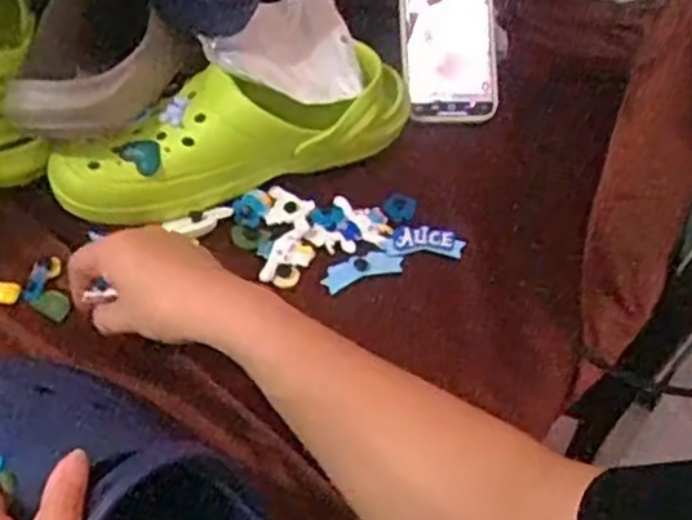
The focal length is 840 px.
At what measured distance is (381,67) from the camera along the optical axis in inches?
26.99

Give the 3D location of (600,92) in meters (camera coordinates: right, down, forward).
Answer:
(0.242, -0.159, 0.799)

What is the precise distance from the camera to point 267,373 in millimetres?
491

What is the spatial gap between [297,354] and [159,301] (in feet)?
0.301

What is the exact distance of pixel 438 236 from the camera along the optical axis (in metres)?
0.642

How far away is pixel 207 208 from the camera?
0.649 meters

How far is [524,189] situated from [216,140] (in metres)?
0.343

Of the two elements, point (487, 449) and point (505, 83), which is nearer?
point (487, 449)

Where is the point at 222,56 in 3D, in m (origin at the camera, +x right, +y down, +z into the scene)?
(-0.095, -0.156, 0.646)

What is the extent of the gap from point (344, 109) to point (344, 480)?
1.012 ft

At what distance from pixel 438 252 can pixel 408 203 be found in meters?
0.051

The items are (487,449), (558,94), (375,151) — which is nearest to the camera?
(487,449)

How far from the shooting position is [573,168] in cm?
83.9

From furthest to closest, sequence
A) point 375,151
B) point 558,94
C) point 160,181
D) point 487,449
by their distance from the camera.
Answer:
point 558,94, point 375,151, point 160,181, point 487,449

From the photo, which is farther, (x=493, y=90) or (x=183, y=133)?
(x=493, y=90)

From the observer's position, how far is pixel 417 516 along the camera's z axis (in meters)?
0.470

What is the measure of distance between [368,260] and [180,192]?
14.9 centimetres

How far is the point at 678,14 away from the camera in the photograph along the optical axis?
2.274ft

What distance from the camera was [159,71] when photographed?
0.640 m

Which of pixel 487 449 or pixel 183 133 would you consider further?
pixel 183 133

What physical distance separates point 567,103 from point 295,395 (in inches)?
17.95

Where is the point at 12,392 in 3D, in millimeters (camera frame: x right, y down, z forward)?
(-198, 79, 495)

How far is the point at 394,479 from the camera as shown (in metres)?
0.472
